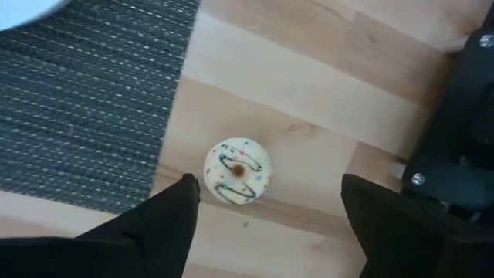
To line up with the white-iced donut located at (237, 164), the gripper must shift left.
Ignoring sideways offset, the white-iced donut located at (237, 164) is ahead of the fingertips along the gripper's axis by 66 mm.
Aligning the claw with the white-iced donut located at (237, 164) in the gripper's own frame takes 18 mm to the left and 22 mm down.
